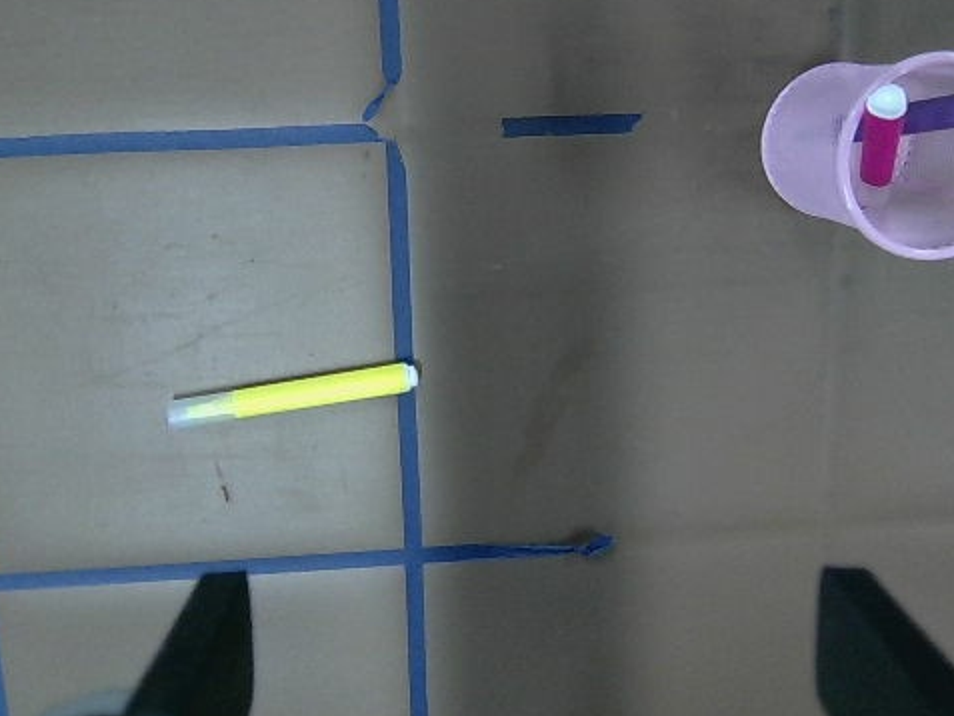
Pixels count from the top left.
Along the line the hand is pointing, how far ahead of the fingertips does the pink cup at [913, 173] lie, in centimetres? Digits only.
33.4
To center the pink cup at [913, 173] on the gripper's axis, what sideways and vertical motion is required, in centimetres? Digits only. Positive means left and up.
-22.2, 6.1
